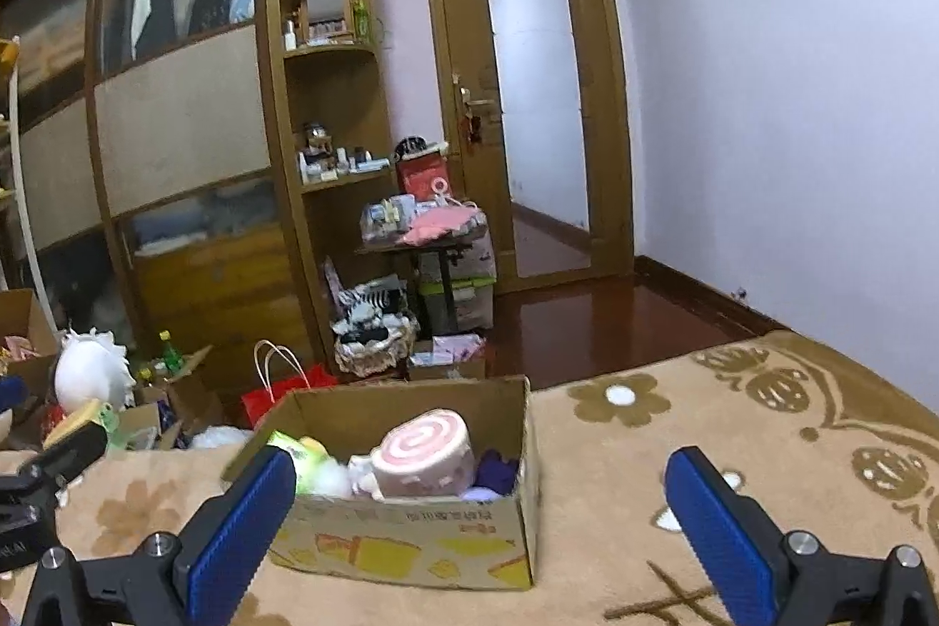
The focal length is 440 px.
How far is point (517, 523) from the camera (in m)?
0.256
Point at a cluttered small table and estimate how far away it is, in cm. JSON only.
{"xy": [425, 233], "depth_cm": 118.9}
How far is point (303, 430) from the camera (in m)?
0.423
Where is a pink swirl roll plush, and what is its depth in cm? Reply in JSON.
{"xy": [423, 456], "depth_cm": 29.8}
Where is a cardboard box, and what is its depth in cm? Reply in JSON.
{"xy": [412, 543], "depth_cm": 27.8}
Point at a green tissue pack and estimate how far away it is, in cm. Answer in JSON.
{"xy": [302, 450], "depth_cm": 34.3}
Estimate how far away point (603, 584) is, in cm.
27.9
